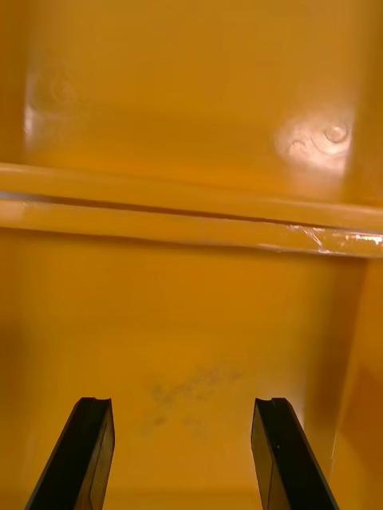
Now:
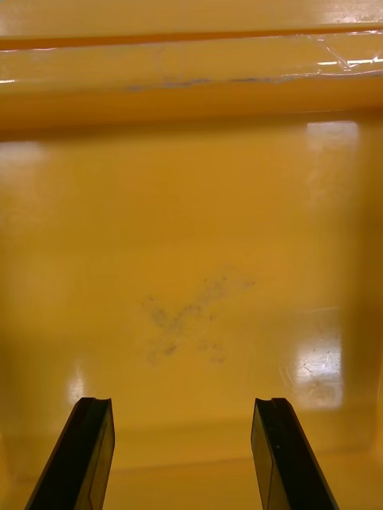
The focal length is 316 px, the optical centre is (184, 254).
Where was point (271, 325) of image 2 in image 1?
[246, 409]
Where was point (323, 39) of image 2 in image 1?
[310, 231]
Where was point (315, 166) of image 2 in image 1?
[295, 288]
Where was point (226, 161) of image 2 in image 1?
[229, 276]
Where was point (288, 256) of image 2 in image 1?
[267, 355]
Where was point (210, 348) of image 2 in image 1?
[193, 423]
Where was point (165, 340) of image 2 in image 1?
[157, 412]
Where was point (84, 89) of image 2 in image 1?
[146, 237]
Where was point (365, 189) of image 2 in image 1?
[330, 310]
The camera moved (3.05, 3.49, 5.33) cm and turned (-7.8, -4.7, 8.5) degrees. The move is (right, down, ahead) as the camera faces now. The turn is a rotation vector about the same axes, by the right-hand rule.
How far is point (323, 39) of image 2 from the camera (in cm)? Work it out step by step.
In image 1: (310, 231)
Lens distortion: too large to triangulate
Estimated depth ≈ 12.5 cm
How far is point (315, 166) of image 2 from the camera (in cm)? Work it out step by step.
In image 1: (295, 288)
Lens distortion: small
Without the rotation = (295, 288) rotated by (7.8, 4.7, -8.5) degrees = (326, 226)
Parallax in y = 226 - 166 = 60 px
Pixels from centre = 226 - 254 = -28 px
Depth = (focal length · move down - pixels from centre · move ahead) / parallax = (316 · 3.49 - (-28) · 5.33) / 60 = (1102.84 - (-149.24)) / 60 = 1252.08 / 60 = 20.9 cm
